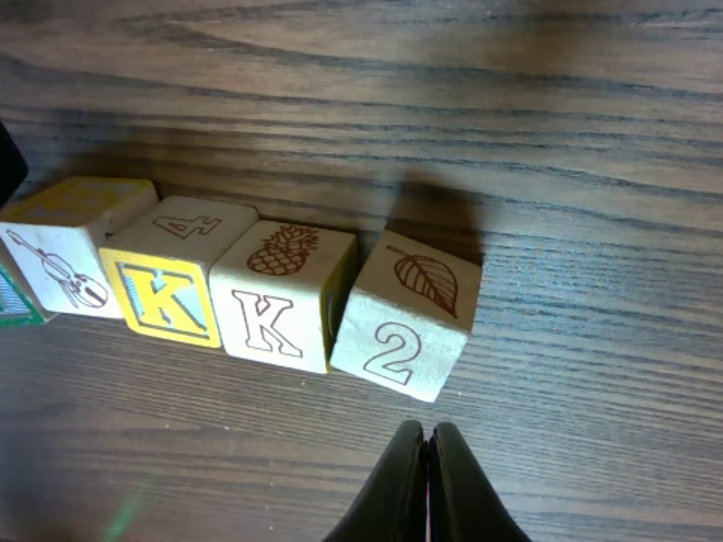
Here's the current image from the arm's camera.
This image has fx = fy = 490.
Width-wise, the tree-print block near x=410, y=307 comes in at 2.9 centimeters.
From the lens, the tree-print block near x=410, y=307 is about 11.5 centimeters away.
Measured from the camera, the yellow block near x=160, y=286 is 12.7 centimeters away.
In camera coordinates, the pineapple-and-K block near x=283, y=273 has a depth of 12.2 centimeters.
